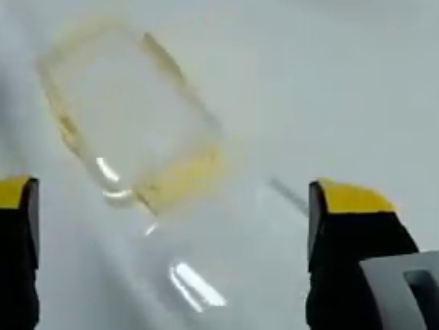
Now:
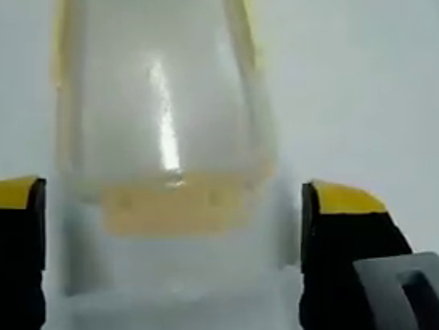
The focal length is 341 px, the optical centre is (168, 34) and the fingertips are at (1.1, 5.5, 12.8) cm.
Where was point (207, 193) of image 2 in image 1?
[201, 156]
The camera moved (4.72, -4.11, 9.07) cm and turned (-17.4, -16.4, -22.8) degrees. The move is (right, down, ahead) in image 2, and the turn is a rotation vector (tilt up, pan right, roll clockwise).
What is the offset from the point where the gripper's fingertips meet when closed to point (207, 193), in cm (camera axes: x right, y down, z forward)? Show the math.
In image 1: (201, 156)
Lens distortion: large, but it mostly cancels out here
Corrected for the turn = (201, 156) rotated by (17.4, 16.4, 22.8) degrees = (267, 75)
Shift in y = 75 - 193 = -118 px
Pixels from centre = 75 - 34 = 41 px
Depth = (focal length * move down - pixels from centre * move ahead) / shift = (341 * (-4.11) - 41 * 9.07) / (-118) = (-1401.51 - 371.87) / (-118) = -1773.38 / (-118) = 15.0 cm
Right of the camera ~ 1.9 cm
Down from the camera ~ 7.6 cm
Offset = (right, down, depth) - fingertips = (1.9, 7.6, 15.0) - (1.1, 5.5, 12.8) = (0.8, 2.1, 2.2) cm
Between the fingers? no
